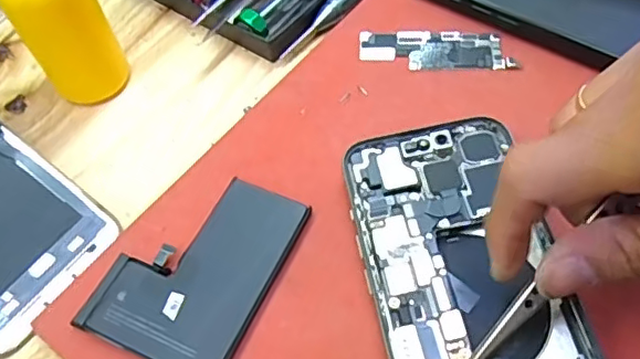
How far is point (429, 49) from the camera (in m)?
0.291
